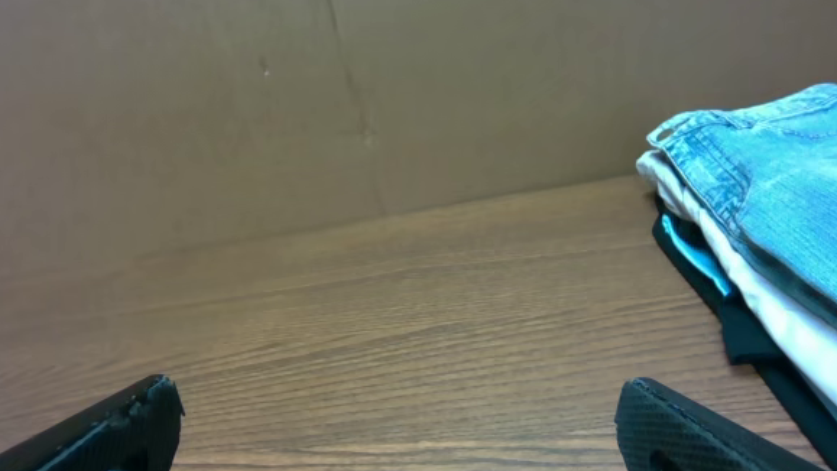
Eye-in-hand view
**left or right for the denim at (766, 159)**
Looks like right.

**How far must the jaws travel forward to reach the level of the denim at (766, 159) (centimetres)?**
Approx. 27.5 cm.

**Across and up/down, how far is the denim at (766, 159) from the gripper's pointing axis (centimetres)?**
It's 28.0 cm to the right and 2.6 cm down.

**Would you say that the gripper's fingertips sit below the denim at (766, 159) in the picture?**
Yes.

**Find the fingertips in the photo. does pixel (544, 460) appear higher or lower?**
Pixel (544, 460) is lower in the photo.

